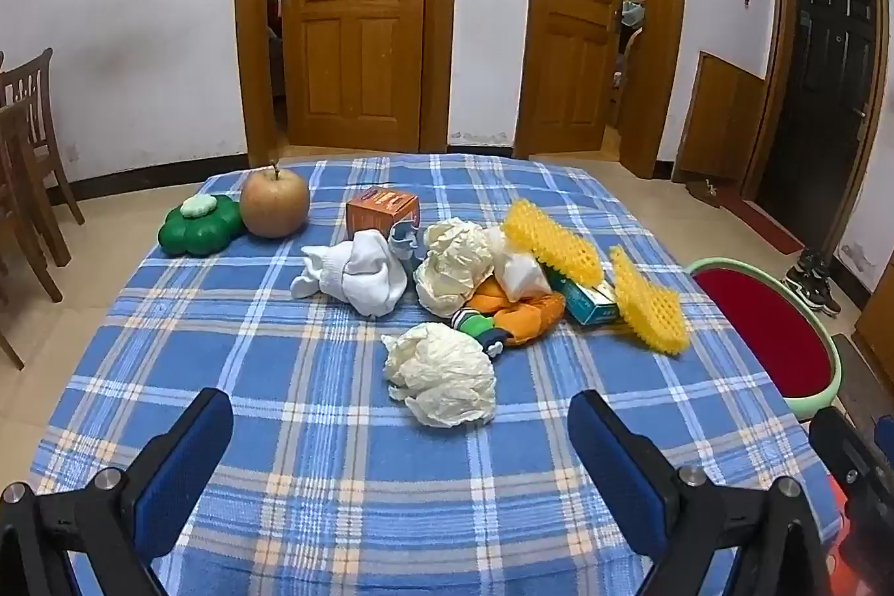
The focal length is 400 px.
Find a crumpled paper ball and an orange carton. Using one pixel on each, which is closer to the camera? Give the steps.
Crumpled paper ball: at (441, 374), depth ~ 20.1 cm
Orange carton: at (381, 210), depth ~ 32.7 cm
Comparison: 20.1 < 32.7
Closer to the camera: crumpled paper ball
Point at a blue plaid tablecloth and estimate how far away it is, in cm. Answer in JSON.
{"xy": [342, 497], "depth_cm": 17.6}
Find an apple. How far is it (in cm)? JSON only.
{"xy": [274, 203], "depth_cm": 33.8}
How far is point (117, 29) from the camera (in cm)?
128.5
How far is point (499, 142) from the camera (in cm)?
194.0
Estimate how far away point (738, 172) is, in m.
2.054
